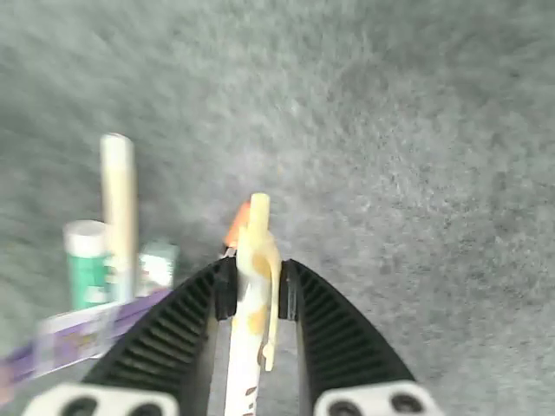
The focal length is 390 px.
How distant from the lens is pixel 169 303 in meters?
0.102

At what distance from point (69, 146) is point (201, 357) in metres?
0.158

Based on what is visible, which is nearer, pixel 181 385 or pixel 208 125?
pixel 181 385

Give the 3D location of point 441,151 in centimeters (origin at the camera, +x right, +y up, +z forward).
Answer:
(7.7, 2.8, 19.4)

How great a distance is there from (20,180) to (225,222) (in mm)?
111

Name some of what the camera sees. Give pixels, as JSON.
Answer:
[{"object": "cream pen", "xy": [252, 230]}]

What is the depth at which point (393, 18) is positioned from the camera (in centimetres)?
17.3

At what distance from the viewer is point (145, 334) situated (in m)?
0.091

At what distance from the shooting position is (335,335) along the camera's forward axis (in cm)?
9.5

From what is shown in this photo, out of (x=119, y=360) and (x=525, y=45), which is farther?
(x=525, y=45)

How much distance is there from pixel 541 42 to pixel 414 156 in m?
0.073

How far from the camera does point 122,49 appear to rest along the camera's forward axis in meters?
0.183

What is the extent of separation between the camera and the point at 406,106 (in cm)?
18.7

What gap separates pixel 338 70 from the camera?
18.2 centimetres

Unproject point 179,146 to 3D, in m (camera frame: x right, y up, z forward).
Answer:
(-0.054, 0.032, 0.199)

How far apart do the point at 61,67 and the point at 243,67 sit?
87 mm

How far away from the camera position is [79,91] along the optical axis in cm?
19.1

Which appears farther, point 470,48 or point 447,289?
point 447,289
